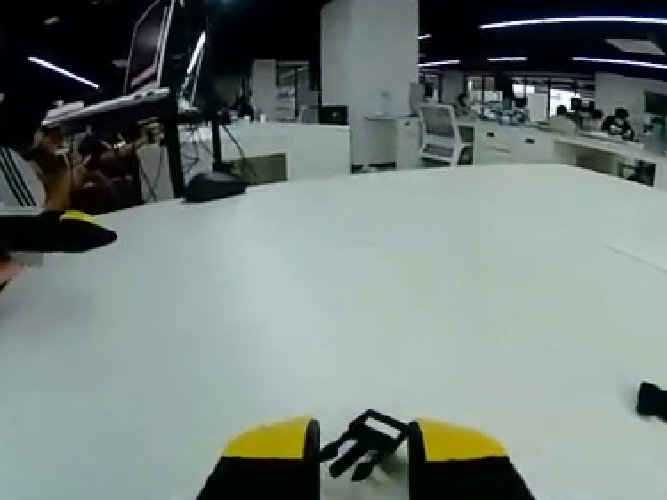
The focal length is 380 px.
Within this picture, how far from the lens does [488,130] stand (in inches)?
109.12

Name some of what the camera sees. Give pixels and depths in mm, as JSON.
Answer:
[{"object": "table", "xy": [386, 282], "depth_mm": 255}]

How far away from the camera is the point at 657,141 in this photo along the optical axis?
138.23 inches

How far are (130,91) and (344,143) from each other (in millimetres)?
1491

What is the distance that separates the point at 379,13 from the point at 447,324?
5.288 meters

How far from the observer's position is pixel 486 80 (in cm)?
491.1

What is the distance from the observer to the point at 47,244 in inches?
8.58

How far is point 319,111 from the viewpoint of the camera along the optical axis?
4.942 metres

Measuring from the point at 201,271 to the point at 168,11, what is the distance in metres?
0.637

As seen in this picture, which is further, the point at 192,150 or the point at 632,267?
the point at 192,150

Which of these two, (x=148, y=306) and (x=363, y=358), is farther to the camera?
(x=148, y=306)

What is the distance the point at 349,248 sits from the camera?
1.041 feet

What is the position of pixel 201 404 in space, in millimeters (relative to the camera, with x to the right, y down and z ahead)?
(-60, 68, 150)

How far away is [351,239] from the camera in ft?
1.114

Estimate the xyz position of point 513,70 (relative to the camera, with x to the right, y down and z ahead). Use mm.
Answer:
(2642, -2751, 4698)

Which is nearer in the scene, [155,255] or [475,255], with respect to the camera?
[475,255]

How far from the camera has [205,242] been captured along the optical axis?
34.9 cm

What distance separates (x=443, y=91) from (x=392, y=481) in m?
6.057
